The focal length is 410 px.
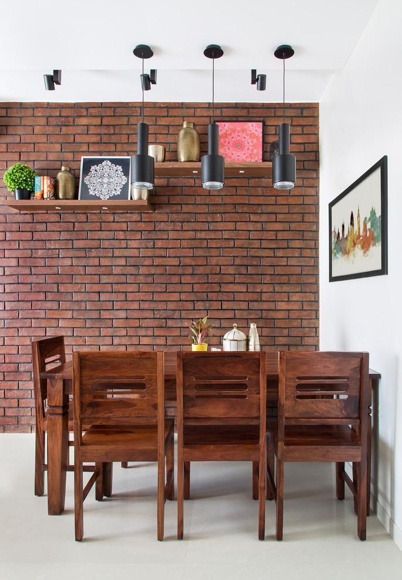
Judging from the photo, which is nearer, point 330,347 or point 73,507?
point 73,507

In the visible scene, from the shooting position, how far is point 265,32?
251 cm

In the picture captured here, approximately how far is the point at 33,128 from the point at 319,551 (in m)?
3.75

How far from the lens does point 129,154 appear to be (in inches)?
141

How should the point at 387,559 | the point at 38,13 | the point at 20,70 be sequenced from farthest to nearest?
the point at 20,70
the point at 38,13
the point at 387,559

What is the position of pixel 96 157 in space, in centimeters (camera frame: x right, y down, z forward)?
(-91, -116, 356)

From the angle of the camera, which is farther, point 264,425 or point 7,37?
point 7,37

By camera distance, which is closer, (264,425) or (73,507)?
(264,425)

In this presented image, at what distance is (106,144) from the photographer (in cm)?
359

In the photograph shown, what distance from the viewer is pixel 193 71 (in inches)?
121

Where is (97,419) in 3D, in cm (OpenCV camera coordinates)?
(-50, 62, 195)

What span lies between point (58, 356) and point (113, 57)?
7.17ft

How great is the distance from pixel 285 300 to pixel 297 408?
1.66 m

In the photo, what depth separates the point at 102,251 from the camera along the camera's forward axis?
3.57m

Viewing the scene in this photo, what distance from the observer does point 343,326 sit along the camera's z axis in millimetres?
2895

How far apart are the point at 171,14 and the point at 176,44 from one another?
0.30m

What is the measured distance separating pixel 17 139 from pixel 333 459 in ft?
11.5

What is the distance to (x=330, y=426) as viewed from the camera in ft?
7.51

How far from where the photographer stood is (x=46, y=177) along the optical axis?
11.3ft

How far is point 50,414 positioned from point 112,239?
174 cm

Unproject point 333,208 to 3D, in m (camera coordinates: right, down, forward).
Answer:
(1.01, -0.62, 3.10)

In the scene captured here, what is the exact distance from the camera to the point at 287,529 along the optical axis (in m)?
2.11

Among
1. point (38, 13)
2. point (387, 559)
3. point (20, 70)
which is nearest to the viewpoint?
point (387, 559)
